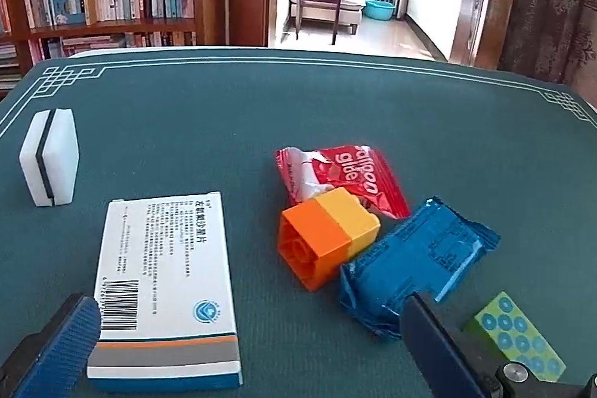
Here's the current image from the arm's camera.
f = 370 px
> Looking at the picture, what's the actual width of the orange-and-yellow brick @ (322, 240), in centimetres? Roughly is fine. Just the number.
5
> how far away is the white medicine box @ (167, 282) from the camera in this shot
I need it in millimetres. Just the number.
159
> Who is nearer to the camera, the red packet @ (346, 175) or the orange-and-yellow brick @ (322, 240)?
orange-and-yellow brick
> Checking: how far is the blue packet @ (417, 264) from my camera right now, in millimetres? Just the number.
164
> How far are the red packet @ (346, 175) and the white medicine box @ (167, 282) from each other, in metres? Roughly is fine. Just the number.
0.11
